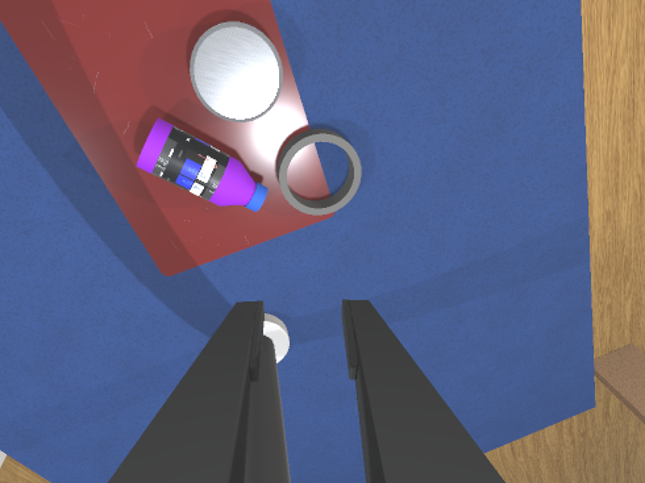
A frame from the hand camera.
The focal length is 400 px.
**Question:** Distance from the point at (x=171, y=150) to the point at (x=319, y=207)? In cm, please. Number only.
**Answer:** 17.0

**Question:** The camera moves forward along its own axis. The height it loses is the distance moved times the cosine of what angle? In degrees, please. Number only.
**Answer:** 30

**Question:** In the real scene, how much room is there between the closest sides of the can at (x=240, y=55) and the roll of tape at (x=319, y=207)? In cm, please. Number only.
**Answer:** 4.3

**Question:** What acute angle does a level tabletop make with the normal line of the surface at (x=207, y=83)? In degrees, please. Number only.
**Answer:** 90

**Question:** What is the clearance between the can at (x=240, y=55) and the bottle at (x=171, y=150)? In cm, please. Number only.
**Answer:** 3.1

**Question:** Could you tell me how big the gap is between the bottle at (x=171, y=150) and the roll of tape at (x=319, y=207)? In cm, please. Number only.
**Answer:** 1.4

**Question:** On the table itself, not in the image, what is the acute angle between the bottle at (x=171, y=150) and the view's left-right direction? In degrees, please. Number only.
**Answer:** 33

